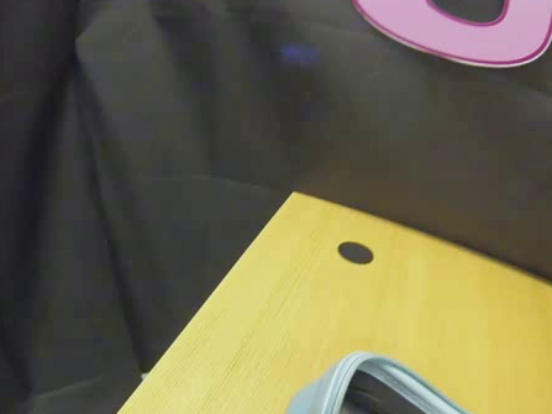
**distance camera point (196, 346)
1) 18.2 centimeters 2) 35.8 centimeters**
2

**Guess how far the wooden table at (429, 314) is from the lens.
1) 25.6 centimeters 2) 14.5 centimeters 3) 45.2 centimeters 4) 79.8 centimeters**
3

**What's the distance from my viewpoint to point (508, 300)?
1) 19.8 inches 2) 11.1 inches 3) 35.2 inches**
1

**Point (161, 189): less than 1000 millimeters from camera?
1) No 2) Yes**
2

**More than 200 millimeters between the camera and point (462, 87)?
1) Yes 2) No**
1

